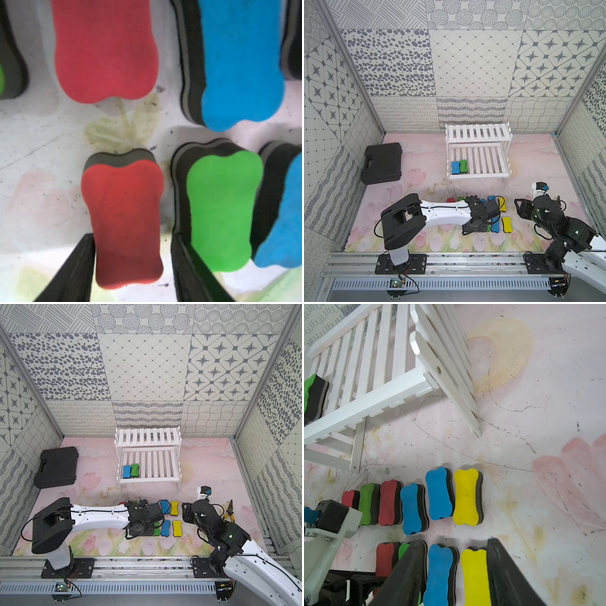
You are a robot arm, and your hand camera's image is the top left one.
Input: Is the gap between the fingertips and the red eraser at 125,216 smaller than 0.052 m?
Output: Yes.
